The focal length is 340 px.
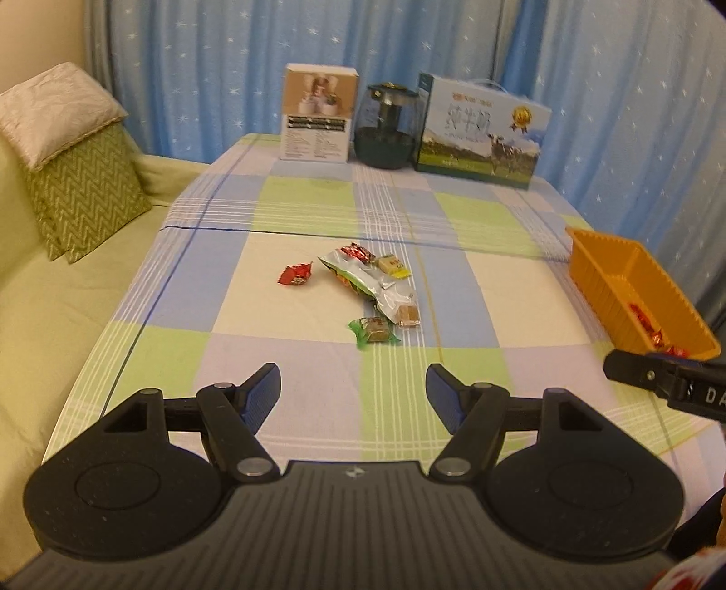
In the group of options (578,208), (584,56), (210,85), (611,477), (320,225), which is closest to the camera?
(611,477)

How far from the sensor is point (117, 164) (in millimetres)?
869

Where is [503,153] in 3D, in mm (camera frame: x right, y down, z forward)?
(312, -280, 621)

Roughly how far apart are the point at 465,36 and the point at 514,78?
20.0 cm

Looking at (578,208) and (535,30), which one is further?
(578,208)

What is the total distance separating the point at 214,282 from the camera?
1.151 feet

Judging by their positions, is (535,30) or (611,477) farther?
(535,30)

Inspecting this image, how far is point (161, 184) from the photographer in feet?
3.380

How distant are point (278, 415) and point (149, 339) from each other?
0.150m

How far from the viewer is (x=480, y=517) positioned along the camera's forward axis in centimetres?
4.5

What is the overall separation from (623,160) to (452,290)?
80.7 centimetres

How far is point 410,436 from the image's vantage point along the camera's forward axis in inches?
9.82

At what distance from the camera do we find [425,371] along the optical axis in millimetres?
301

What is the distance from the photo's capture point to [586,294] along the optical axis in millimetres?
407

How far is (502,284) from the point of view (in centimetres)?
40.9

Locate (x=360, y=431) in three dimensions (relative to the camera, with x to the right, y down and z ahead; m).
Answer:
(0.005, 0.113, 0.249)

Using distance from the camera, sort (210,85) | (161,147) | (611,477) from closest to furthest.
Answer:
(611,477)
(210,85)
(161,147)

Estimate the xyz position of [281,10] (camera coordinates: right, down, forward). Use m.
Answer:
(-0.208, -0.786, 0.709)

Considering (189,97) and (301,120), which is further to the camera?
(189,97)

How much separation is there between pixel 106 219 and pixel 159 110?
484mm

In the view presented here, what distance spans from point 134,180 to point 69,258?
357mm

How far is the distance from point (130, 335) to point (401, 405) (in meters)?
0.265

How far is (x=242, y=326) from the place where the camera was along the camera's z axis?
0.313 m
